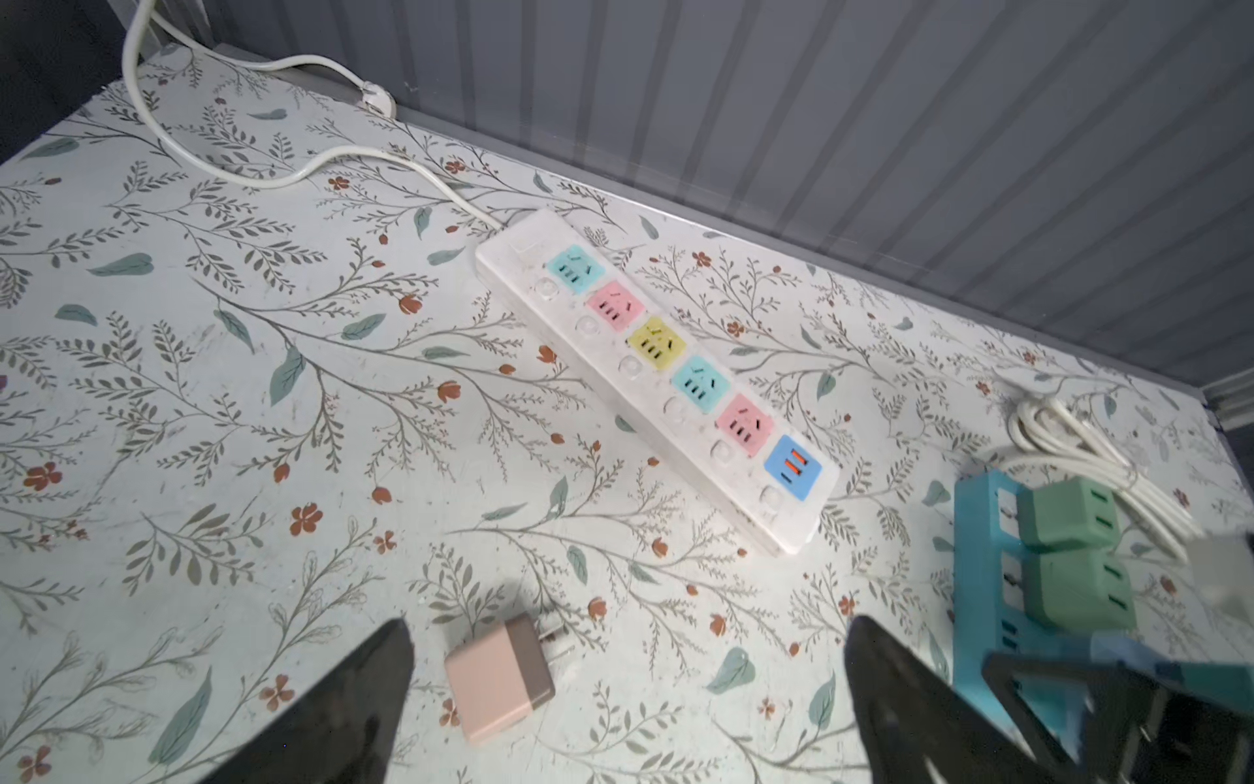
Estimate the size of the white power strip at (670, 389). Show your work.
Real size ≈ 29.9 cm
Opposite edges: (498, 234), (818, 523)
Size in the image = √((818 − 498)² + (523 − 234)²) = 431 px
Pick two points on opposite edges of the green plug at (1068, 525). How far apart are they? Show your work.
Real size ≈ 4.4 cm
Opposite edges: (1066, 481), (1070, 549)
Size in the image = √((1070 − 1066)² + (549 − 481)²) = 68 px
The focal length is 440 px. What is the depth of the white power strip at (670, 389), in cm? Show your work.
Depth = focal length × real size ÷ size in the image = 440 × 29.9 ÷ 431 = 30.5 cm
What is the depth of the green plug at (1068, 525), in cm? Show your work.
Depth = focal length × real size ÷ size in the image = 440 × 4.4 ÷ 68 = 28.5 cm
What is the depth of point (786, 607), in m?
0.292
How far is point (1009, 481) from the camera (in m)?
0.345
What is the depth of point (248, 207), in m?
0.331
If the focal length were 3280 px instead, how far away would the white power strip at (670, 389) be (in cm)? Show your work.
Depth = focal length × real size ÷ size in the image = 3280 × 29.9 ÷ 431 = 227.5 cm
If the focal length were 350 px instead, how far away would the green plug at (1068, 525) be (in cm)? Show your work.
Depth = focal length × real size ÷ size in the image = 350 × 4.4 ÷ 68 = 22.6 cm
